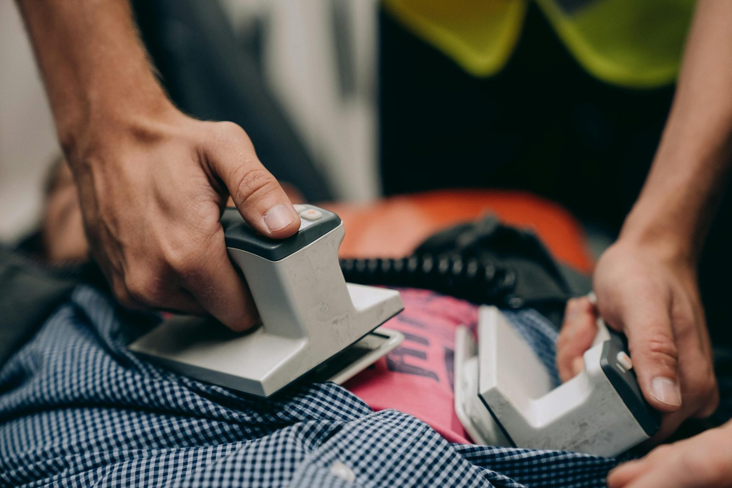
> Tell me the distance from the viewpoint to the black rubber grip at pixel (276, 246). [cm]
Its depth is about 29.7 centimetres.
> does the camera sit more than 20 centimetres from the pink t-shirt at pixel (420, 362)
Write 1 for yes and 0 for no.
1
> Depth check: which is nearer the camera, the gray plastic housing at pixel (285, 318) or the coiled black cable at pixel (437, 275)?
The gray plastic housing is in front.
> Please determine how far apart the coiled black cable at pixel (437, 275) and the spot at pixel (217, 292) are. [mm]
Somewhere around 177 millimetres.
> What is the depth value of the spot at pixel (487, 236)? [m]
0.492 metres or so.
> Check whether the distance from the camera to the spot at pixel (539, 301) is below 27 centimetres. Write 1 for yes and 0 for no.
0
